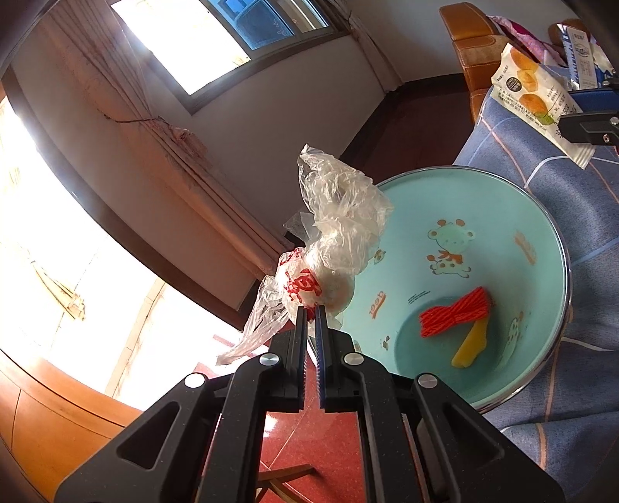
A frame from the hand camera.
[request] Work out how far the spot at x=383, y=389 is from the camera's viewpoint. Round it. Tell me briefly.
[reply] Somewhere near 6 centimeters.
[request] the spot at x=470, y=212 vs the spot at x=276, y=145, which is further away
Tell me briefly.
[reply] That's the spot at x=276, y=145.
[request] How far from the camera would you say the spot at x=456, y=81 is? Round it. Tell me briefly.
[reply] It's roughly 159 centimeters from the lens.
[request] Tell which is farther away: the spot at x=274, y=166 or the spot at x=110, y=310. Tell me briefly.
[reply] The spot at x=110, y=310 is the more distant one.
